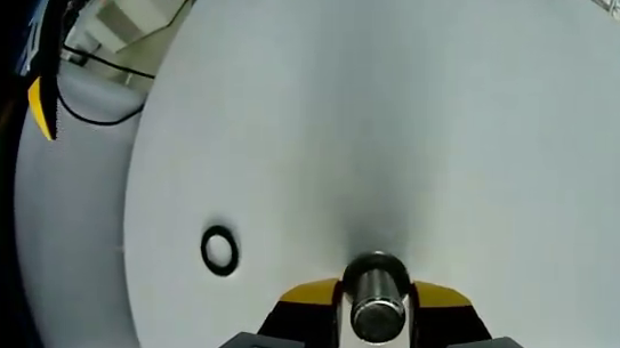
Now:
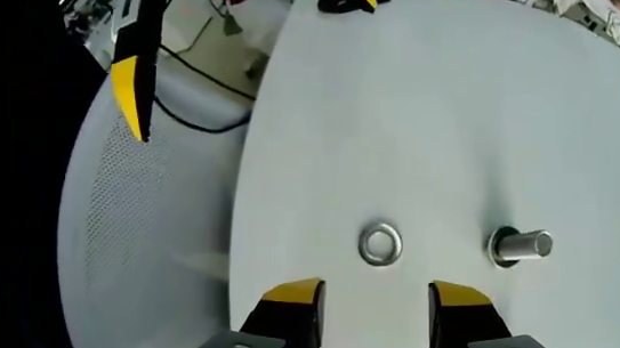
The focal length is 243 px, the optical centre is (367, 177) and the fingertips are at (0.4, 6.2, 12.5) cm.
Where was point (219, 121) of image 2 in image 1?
[118, 112]
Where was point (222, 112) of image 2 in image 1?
[121, 103]
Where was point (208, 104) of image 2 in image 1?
[109, 98]
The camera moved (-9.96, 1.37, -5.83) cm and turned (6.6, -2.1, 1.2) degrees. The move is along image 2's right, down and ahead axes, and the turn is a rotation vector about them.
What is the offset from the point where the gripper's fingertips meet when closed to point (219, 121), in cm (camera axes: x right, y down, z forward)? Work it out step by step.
Match in image 1: (118, 112)
Lens distortion: too large to triangulate
Depth by eye ≈ 21.5 cm
Right of the camera ≈ -15.4 cm
Down from the camera ≈ -5.8 cm
From the fingertips = (right, down, depth) - fingertips = (-15.4, -5.8, 21.5) - (0.4, 6.2, 12.5) = (-15.8, -12.0, 9.0) cm
Is that point where the fingertips would close? no
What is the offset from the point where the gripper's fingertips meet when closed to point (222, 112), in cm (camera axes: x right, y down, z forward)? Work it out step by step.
Match in image 1: (121, 103)
Lens distortion: too large to triangulate
Depth by eye ≈ 21.6 cm
Right of the camera ≈ -15.3 cm
Down from the camera ≈ -6.8 cm
From the fingertips = (right, down, depth) - fingertips = (-15.3, -6.8, 21.6) - (0.4, 6.2, 12.5) = (-15.7, -13.0, 9.1) cm
Is that point where the fingertips would close? no
